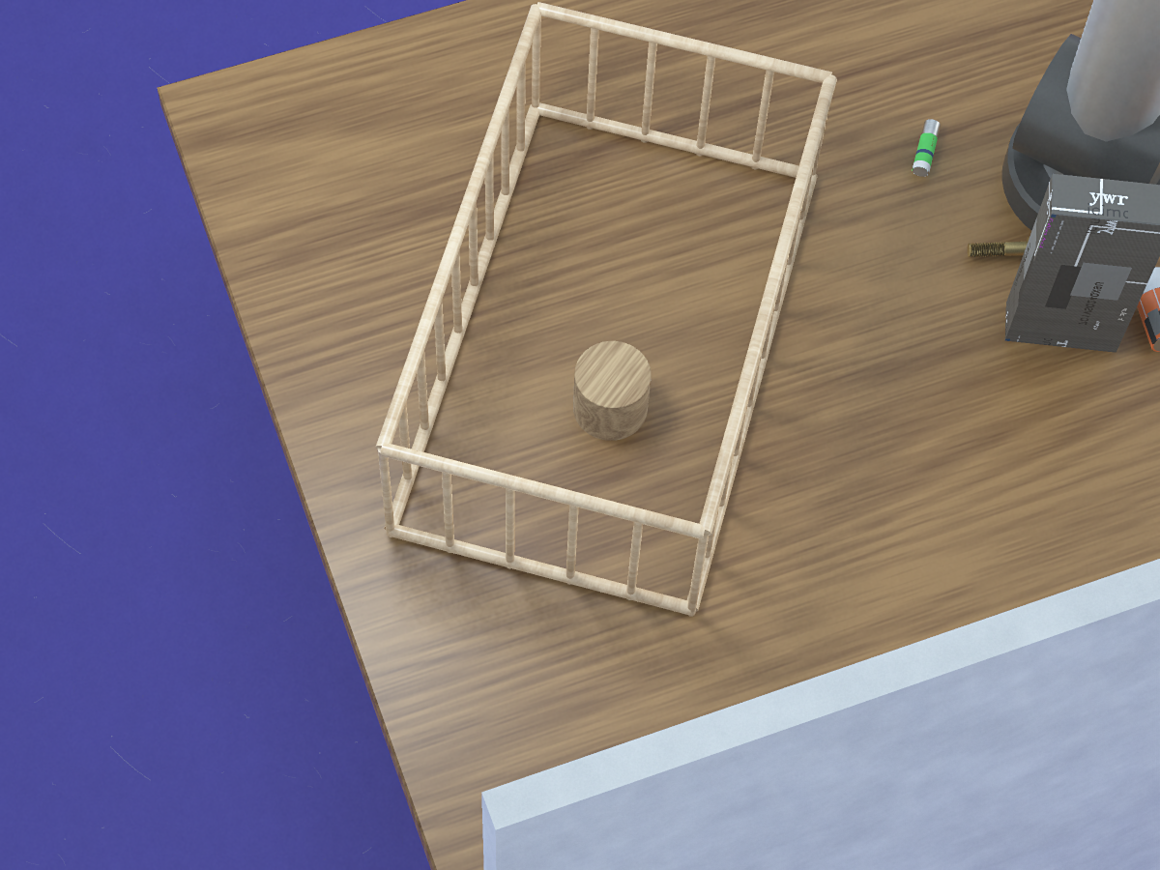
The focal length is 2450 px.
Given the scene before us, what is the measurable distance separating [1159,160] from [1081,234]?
0.427ft

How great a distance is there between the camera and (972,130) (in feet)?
6.816

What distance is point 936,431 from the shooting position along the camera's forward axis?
6.381ft

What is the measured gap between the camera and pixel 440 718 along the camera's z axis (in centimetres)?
182.4

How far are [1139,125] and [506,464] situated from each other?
0.560 metres

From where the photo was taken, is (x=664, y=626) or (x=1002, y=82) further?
(x=1002, y=82)

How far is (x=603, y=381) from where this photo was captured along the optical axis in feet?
6.215

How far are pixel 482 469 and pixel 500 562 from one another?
140 millimetres

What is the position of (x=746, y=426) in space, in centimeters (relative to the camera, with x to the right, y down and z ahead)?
(13.2, -0.6, 193.1)

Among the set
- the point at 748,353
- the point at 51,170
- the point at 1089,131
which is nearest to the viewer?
the point at 748,353

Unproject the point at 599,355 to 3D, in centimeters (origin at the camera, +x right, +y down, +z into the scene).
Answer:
(1.5, -6.2, 190.5)

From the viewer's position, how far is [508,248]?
79.21 inches

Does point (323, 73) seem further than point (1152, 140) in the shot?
Yes

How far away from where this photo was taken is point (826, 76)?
1917 millimetres

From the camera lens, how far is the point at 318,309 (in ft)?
6.500

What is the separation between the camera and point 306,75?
2.085 metres

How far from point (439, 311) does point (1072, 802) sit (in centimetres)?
60.7
